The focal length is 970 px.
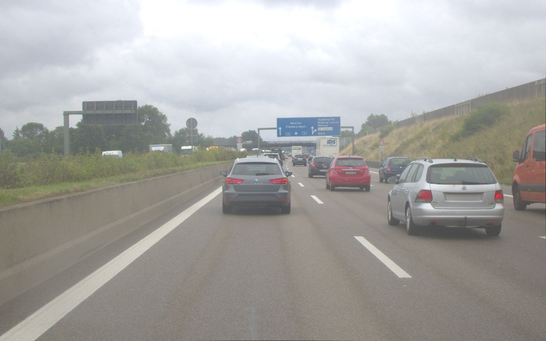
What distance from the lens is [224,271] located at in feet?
41.1

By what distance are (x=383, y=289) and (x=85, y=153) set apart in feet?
60.3

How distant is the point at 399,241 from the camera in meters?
17.3

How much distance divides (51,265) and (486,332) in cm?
534

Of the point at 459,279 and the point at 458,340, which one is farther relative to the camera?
the point at 459,279

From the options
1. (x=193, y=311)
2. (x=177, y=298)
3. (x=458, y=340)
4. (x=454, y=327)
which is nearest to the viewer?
(x=458, y=340)

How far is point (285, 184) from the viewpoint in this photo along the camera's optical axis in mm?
22814

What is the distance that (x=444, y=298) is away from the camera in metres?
10.6

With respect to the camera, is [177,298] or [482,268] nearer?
[177,298]

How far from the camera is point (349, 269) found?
12907mm

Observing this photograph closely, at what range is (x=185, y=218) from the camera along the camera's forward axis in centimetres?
2267

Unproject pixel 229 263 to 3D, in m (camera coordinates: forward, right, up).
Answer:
(13.41, -0.58, -1.32)

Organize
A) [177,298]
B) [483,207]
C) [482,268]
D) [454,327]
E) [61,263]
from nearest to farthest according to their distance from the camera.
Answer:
[454,327] → [177,298] → [61,263] → [482,268] → [483,207]

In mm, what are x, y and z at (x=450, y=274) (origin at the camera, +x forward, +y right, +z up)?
(12450, 2295, -1370)

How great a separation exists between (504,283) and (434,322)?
315 cm

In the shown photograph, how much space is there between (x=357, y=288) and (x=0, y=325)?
4.37 metres

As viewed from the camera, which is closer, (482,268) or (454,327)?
(454,327)

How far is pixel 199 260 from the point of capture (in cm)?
1392

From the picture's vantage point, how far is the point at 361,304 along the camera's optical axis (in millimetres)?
9932

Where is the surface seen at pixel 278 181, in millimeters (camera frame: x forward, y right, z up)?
(22741, 166, -339)

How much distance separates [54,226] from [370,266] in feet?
14.1

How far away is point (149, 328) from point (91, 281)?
317 cm

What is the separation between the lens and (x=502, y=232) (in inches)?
644
